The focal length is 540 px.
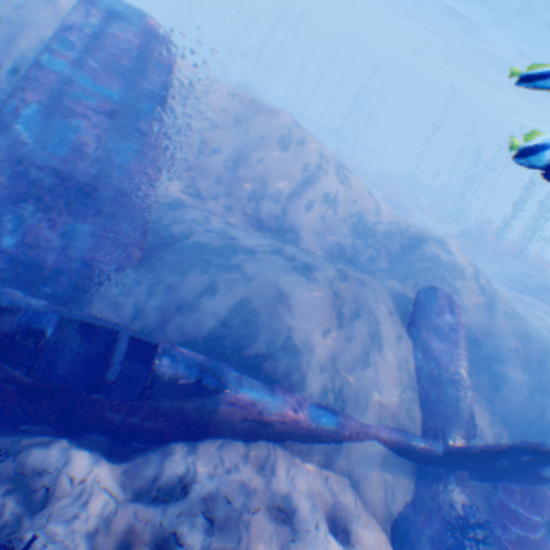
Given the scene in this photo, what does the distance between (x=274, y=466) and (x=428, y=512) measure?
223 centimetres

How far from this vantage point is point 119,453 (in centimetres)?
675

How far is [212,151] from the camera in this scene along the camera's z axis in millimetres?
11273

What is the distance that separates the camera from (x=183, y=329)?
7381 mm

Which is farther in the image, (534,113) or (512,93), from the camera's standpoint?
(534,113)

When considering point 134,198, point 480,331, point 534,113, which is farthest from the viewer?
point 534,113

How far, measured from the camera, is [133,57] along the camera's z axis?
9.44 m

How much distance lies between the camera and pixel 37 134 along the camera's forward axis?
825cm

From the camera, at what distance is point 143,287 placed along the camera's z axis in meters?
7.77

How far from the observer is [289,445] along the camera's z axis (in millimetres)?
6769

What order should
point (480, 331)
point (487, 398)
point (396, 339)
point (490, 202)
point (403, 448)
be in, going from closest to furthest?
point (403, 448) < point (396, 339) < point (487, 398) < point (480, 331) < point (490, 202)

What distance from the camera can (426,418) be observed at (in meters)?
7.72

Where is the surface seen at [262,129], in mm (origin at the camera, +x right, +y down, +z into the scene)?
(-244, -3284, 11776)

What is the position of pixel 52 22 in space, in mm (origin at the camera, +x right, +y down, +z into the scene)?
(-4756, -5534, 11716)

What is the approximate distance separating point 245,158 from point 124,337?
6171mm

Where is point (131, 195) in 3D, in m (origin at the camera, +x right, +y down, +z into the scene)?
(-2.14, -1.29, 8.52)

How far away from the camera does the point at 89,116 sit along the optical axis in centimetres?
869

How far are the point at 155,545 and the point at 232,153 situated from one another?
786 centimetres

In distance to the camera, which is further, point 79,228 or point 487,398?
point 487,398

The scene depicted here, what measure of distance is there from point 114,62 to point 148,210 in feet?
9.28

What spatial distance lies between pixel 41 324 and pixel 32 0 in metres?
9.48

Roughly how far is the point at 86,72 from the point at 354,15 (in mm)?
63908

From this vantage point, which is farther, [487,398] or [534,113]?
[534,113]
